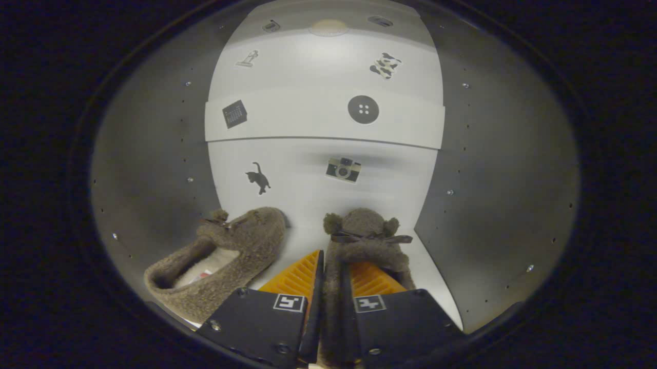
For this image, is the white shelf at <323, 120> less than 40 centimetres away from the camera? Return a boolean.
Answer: true
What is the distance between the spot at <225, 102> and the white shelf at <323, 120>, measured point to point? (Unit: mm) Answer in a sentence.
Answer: The vector from the spot at <225, 102> to the white shelf at <323, 120> has a length of 143 millimetres.
